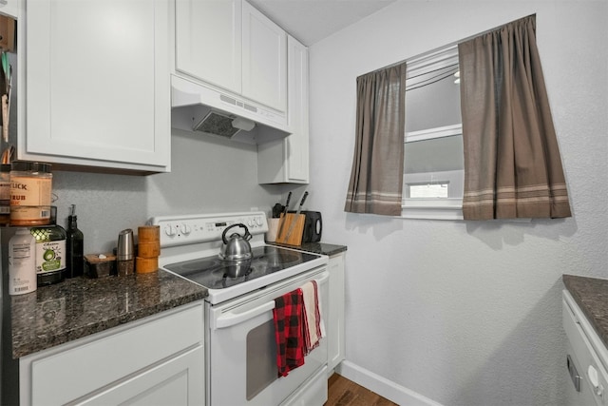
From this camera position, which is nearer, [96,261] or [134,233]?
[96,261]

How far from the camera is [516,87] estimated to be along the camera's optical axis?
1.19 meters

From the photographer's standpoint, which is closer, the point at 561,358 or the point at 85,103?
the point at 85,103

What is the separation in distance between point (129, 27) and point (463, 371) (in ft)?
7.66

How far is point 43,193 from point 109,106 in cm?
40

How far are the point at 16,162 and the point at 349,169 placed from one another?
163cm

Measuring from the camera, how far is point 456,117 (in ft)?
4.85

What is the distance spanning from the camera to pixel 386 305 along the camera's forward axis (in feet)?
5.40

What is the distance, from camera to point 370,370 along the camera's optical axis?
1.71 metres

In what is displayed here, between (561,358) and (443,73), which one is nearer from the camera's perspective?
(561,358)

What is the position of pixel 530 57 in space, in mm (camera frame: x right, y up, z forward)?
(1066, 684, 1161)

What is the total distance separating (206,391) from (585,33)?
2.17m

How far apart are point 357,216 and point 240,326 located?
1073 millimetres

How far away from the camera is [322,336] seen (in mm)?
1382

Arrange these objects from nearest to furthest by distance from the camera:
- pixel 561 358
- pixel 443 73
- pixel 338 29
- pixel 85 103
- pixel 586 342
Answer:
pixel 586 342, pixel 85 103, pixel 561 358, pixel 443 73, pixel 338 29

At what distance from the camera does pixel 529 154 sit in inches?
45.0

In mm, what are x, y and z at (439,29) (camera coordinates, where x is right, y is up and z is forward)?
(789, 1007, 1438)

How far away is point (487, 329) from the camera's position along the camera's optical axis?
4.25ft

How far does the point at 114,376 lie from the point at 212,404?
41 centimetres

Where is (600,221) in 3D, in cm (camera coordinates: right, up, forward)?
(126, -8, 104)

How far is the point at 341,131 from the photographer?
1861 mm

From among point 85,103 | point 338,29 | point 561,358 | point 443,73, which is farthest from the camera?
point 338,29

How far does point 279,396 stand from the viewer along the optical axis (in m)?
1.23
